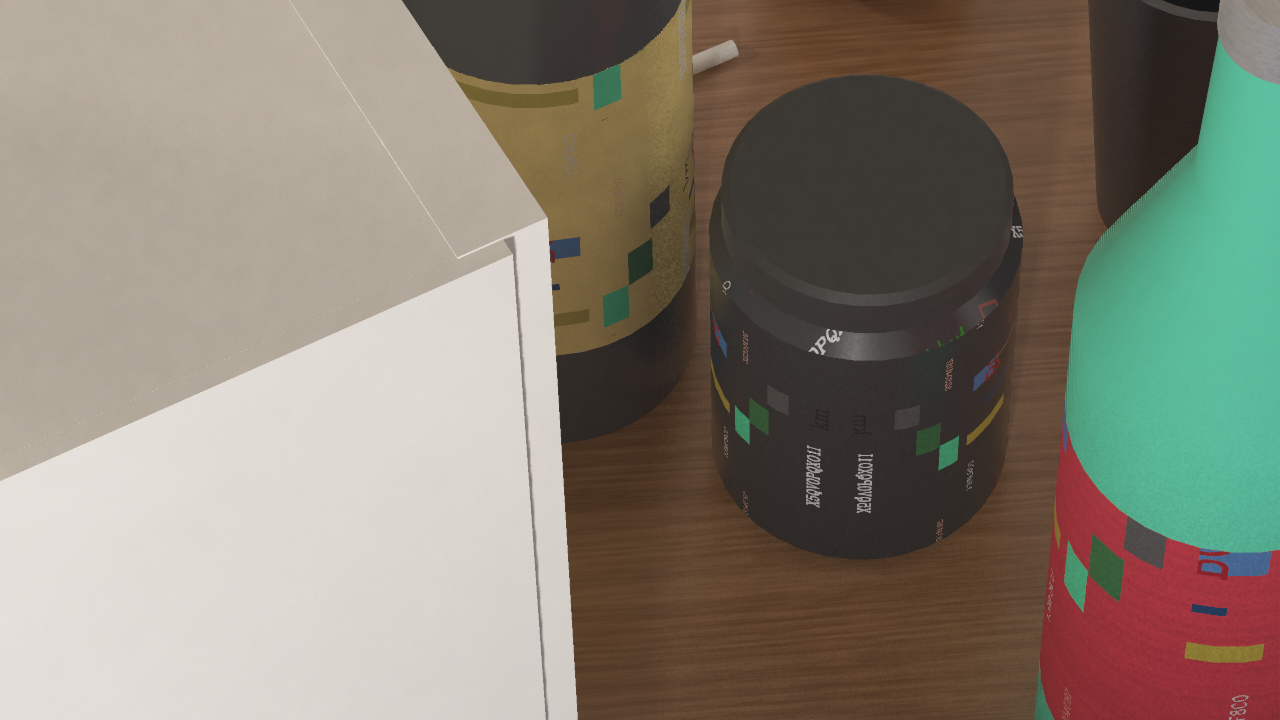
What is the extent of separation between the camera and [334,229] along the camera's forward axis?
2.464ft

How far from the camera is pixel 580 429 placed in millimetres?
1205

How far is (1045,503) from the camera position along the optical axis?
3.921 ft

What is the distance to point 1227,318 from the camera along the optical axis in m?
0.96

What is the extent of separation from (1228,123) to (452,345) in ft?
0.76

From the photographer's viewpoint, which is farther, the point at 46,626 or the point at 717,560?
the point at 717,560

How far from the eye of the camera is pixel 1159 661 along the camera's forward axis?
41.33 inches

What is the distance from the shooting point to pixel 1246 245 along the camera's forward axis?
95.1cm

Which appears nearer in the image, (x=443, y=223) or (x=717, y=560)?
(x=443, y=223)

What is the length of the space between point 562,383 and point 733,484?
5.1 centimetres

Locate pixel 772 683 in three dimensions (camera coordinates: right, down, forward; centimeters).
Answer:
(3.4, 8.2, 116.5)

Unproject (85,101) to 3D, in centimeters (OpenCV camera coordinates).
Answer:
(-9.3, -4.3, 76.8)

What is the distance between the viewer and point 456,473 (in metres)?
0.79

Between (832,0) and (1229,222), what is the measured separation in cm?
35.8

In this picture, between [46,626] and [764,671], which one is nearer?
[46,626]

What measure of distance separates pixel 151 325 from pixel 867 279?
0.38 m

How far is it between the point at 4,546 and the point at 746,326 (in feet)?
1.33

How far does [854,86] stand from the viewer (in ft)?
3.71

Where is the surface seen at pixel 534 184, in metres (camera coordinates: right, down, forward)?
(-0.026, -0.043, 1.118)

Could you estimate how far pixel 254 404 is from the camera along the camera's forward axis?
0.74 meters

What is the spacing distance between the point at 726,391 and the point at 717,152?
0.13m
